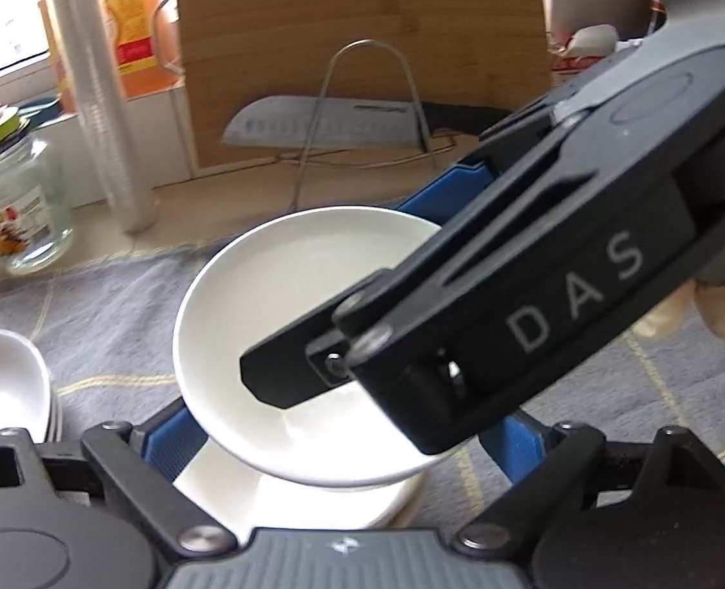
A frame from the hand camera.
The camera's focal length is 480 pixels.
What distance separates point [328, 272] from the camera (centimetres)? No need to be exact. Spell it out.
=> seventeen centimetres
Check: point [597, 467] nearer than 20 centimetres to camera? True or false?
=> true
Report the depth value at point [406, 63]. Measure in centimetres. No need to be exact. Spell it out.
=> forty centimetres
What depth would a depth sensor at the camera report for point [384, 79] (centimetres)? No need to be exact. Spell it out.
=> forty centimetres
